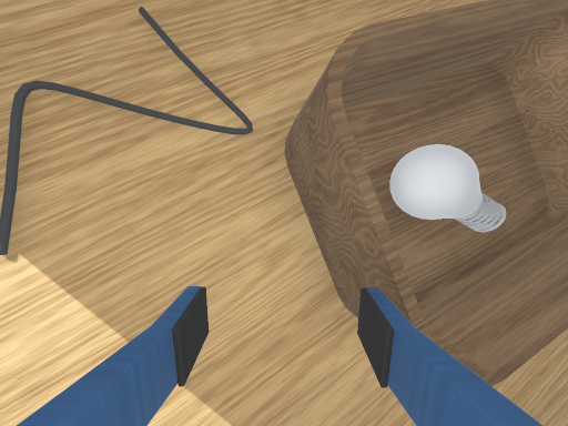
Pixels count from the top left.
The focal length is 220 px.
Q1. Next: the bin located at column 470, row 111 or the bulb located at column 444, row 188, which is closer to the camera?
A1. The nearer one is the bulb.

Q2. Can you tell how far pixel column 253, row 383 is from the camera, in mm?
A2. That's 154mm.

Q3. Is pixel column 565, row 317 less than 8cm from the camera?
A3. No

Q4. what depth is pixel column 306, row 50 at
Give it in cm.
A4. The depth is 17.9cm.

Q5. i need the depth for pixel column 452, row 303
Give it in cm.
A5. About 16.0cm from the camera.

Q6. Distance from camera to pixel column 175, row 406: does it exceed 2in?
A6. Yes

